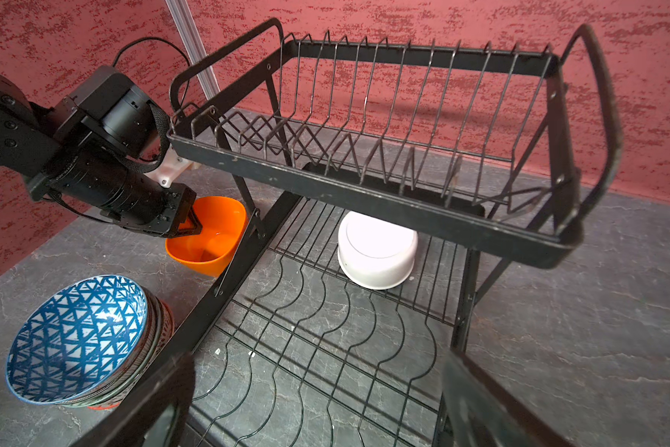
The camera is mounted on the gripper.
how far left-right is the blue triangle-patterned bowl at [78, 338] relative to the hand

left 26.7 centimeters

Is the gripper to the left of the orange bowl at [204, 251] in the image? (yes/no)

no

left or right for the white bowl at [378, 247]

right

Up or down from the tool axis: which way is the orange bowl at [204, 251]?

down

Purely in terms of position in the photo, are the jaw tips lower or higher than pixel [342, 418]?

higher

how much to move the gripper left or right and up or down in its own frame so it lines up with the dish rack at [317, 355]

right 0.2 centimeters, then down 18.2 centimeters

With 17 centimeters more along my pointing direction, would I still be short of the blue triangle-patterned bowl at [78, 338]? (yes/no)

no

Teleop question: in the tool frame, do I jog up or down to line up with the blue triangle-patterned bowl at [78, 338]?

down

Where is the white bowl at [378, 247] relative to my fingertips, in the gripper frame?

right 7.7 centimeters, then down 8.0 centimeters, then forward 21.1 centimeters

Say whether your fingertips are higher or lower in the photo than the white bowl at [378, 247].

lower

